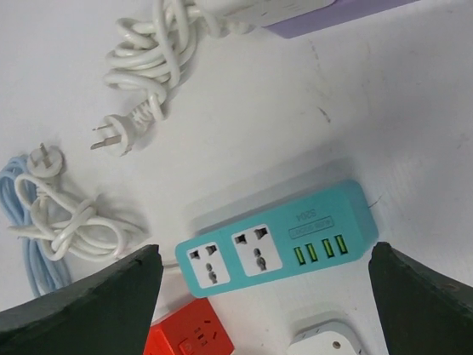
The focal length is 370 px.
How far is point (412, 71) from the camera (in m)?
0.218
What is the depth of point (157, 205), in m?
0.348
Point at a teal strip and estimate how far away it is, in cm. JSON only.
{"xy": [282, 247], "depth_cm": 25.2}
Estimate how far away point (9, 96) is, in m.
0.439
